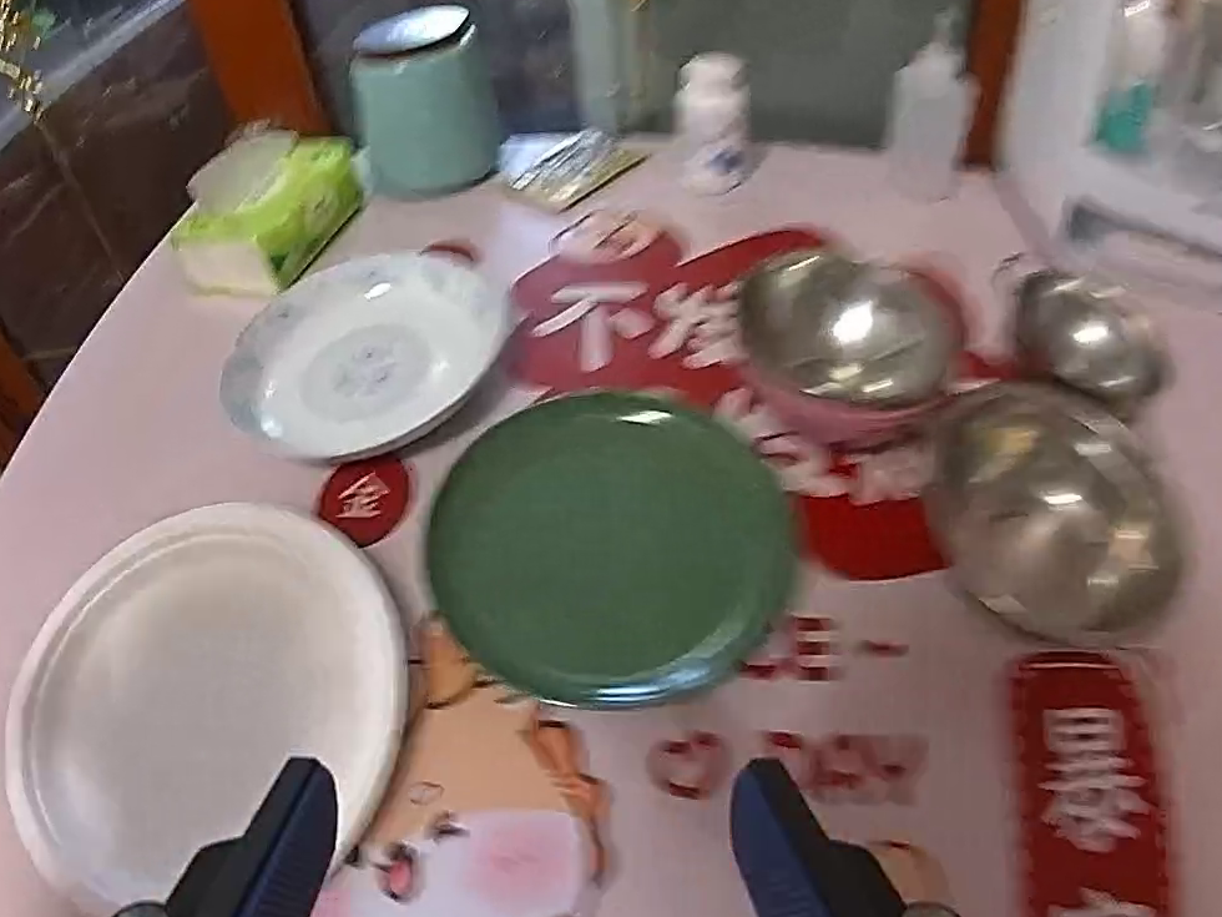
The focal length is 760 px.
Q: How far is it from the green plate at x=609, y=542 over to the white plate at x=235, y=638?
A: 19.3 centimetres
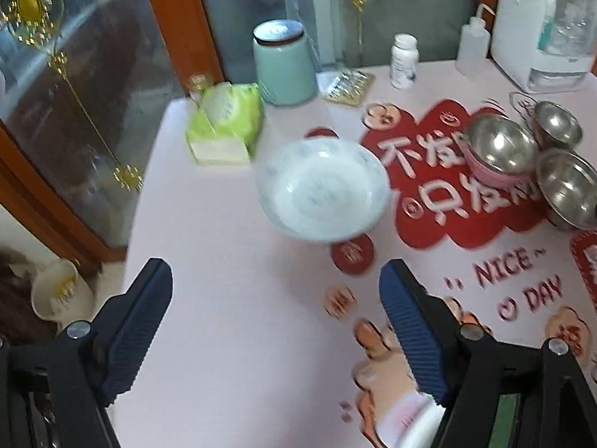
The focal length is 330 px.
Q: How far is it from the shallow wide bowl at x=323, y=190 over to the small bowl at x=552, y=115?
A: 45.2 centimetres
